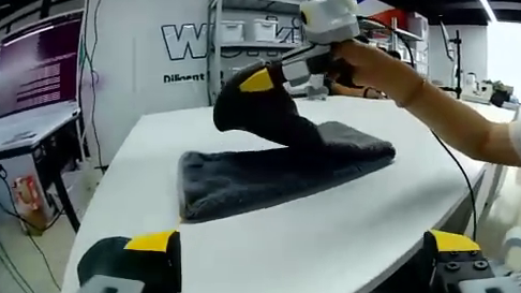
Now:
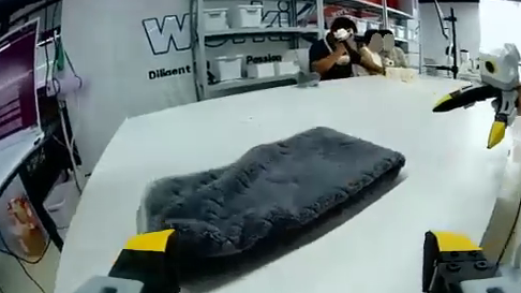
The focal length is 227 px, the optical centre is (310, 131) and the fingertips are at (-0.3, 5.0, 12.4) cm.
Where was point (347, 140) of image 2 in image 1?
[350, 132]
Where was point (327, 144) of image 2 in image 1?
[333, 133]
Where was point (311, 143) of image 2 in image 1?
[321, 131]
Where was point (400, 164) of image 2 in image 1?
[391, 152]
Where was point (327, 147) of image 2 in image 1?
[333, 135]
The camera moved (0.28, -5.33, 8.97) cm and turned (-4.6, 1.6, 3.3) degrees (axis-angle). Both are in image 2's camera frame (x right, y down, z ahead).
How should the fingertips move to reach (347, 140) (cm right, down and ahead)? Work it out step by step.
In image 1: (350, 132)
Lens distortion: small
Without the rotation = (350, 132) rotated by (4.6, -1.6, -3.3) degrees = (343, 112)
Shift in y = 112 - 140 = -28 px
Pixels from centre = 112 - 131 = -19 px
Depth = (focal length * move down - pixels from centre * move ahead) / shift = (227 * (-5.33) - (-19) * 8.97) / (-28) = (-1209.91 - (-170.43)) / (-28) = -1039.48 / (-28) = 37.1 cm
Right of the camera = (x - centre x) * depth / focal length = (347 - 310) * 37.1 / 227 = 6.0 cm
Down from the camera = (y - centre y) * depth / focal length = (140 - 131) * 37.1 / 227 = 1.5 cm
Offset = (right, down, depth) - fingertips = (6.0, 1.5, 37.1) - (-0.3, 5.0, 12.4) = (6.3, -3.5, 24.7) cm
Would the fingertips close on that exact spot? no
